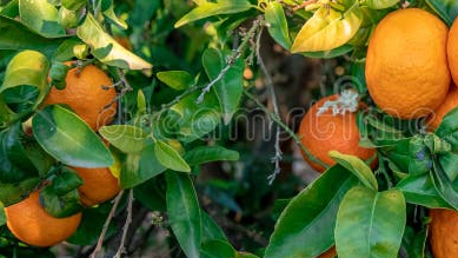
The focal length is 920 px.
(1) how far away is the ripe tangerine at pixel column 407, row 64 from the spot at pixel column 86, row 93
[centimeters]
Solution: 20.6 cm
(2) Find the distance between the spot at pixel column 450, row 160 and the cluster of oranges at pixel column 430, row 93. [centimeters]
Solution: 4.7 cm
(3) Say the depth of the ripe tangerine at pixel column 407, row 64. [centimeters]
Solution: 54.9 cm
(4) Given 30 cm, is the cluster of oranges at pixel column 430, row 93 nearer the camera than that? Write 1 for yes and 0 for no.
Solution: 0
